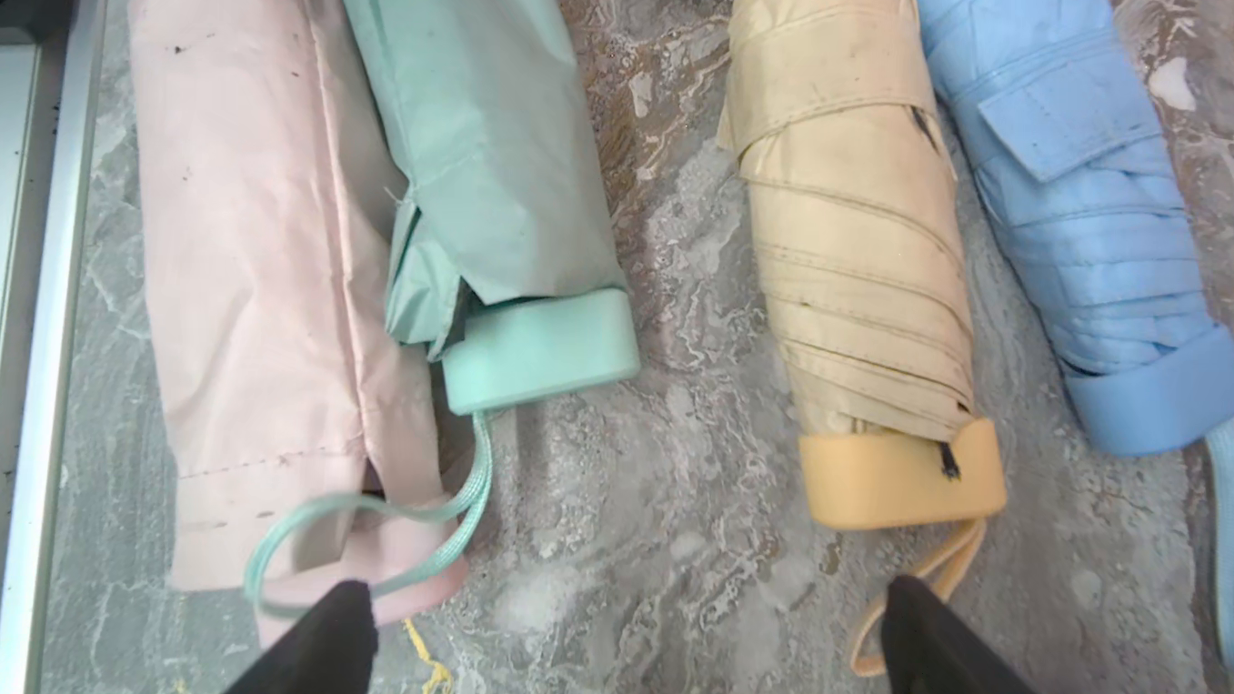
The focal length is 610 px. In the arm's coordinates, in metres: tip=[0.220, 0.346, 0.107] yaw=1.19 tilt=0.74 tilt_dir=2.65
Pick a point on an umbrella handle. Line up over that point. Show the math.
Umbrella handle: at (467, 502)
Going straight down, the gripper lands at: (587, 533)
Error right in the image: about -0.034 m
Error up in the image: about 0.009 m
Image right, in the arm's axes = (cos(yaw), sin(yaw)) = (cos(1.19), sin(1.19)) = (0.372, 0.928)
Image up, in the arm's axes = (-sin(yaw), cos(yaw)) = (-0.928, 0.372)
Move = error right * image right + error up * image up = -0.034 * (0.372, 0.928) + 0.009 * (-0.928, 0.372) = (-0.021, -0.028) m
Goal = tip + move = (0.220, 0.346) + (-0.021, -0.028) = (0.199, 0.318) m
Distance to move = sqrt((-0.021)^2 + (-0.028)^2) = 0.035 m
Already lined up (within 0.02 m)? 0.035 >= 0.02, so no
